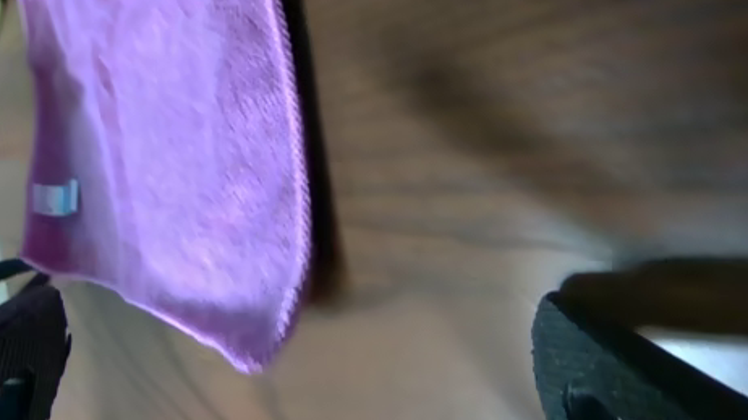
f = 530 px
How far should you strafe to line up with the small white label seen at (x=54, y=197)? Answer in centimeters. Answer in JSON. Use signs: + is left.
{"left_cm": 16.0}
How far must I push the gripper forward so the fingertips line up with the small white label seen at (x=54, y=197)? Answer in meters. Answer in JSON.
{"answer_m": 0.222}
